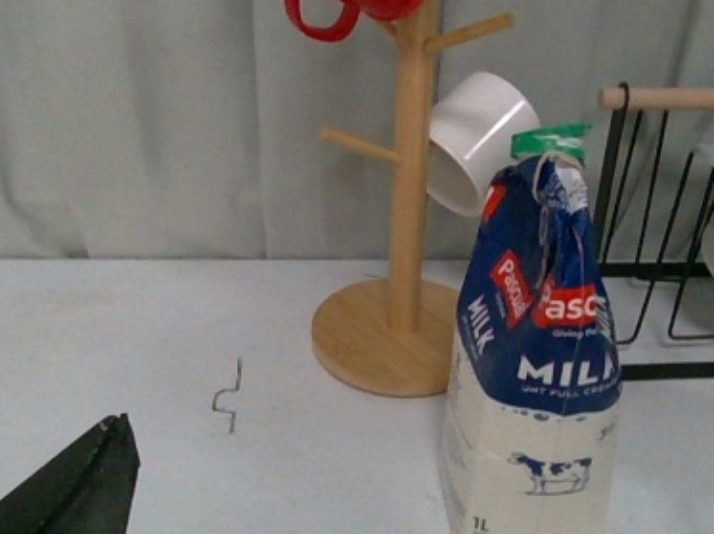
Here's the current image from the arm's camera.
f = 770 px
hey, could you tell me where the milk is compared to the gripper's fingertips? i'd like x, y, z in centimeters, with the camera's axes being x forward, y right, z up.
(20.7, 6.0, -1.3)
